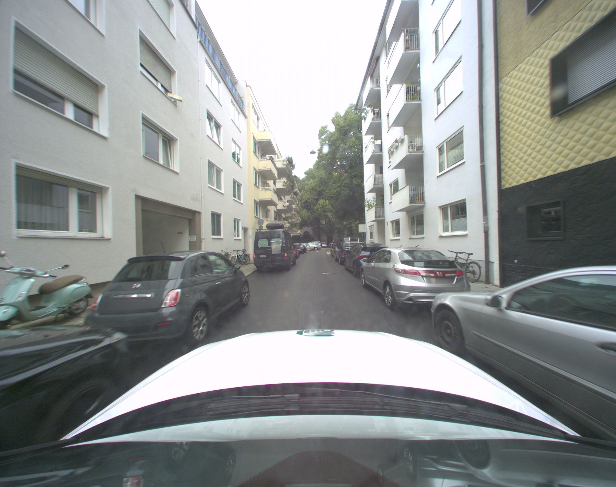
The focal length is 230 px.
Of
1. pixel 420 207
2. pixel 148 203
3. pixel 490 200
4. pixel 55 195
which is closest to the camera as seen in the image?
pixel 55 195

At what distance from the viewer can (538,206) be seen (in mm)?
6166

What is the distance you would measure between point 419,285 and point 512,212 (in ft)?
14.1

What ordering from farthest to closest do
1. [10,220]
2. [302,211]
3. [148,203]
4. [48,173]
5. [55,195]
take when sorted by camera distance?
[302,211]
[148,203]
[55,195]
[48,173]
[10,220]

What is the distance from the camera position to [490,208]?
7496mm

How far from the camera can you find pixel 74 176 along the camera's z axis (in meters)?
5.56

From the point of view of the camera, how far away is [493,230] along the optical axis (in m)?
7.41

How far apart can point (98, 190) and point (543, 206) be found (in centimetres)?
1187

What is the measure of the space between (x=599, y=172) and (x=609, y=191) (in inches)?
17.6

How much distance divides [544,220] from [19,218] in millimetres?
12837

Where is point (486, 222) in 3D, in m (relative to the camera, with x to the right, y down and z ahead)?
(5.71, -0.64, 7.56)

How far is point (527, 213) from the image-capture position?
6195 millimetres

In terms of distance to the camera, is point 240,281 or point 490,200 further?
point 490,200

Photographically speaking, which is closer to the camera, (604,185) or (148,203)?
(604,185)

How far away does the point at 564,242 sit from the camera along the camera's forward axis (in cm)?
529

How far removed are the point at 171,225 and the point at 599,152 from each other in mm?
14310

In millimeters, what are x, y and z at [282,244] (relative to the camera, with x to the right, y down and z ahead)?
(-1632, 135, 12775)

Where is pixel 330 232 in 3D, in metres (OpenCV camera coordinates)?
(4.73, -2.41, 59.81)

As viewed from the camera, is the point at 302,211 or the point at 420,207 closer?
the point at 420,207

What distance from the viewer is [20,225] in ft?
14.9

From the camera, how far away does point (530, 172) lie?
6.05 meters

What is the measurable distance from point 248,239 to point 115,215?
1257cm

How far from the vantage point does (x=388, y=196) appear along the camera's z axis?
17.5 m
